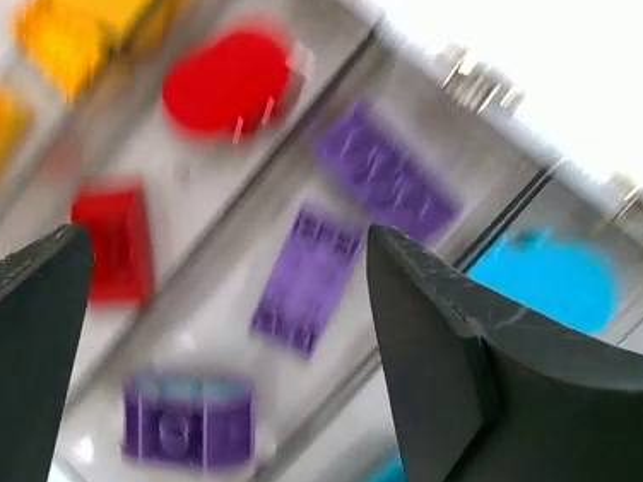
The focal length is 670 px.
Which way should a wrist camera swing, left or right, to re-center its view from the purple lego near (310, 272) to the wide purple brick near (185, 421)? left
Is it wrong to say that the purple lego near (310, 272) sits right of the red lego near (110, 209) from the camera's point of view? no
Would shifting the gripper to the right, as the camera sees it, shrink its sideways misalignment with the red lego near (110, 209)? no
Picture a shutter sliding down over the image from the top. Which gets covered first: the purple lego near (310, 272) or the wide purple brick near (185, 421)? the purple lego
